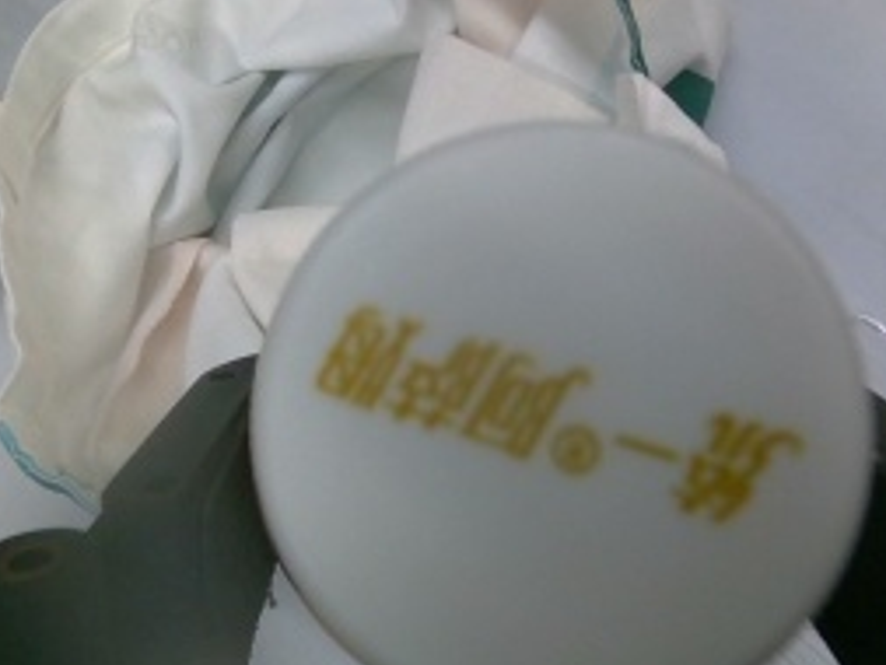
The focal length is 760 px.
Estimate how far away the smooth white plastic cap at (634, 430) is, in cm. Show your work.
Actual size ≈ 6.0 cm
Endpoints: (253, 430), (870, 430)
Size in the image = 870 - 253 = 617 px
Distance from the camera = focal length · actual size / size in the image = 760 · 6.0 / 617 = 7.4 cm
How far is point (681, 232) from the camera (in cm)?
7.4
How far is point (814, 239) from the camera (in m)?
0.330
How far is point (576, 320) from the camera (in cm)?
7.3
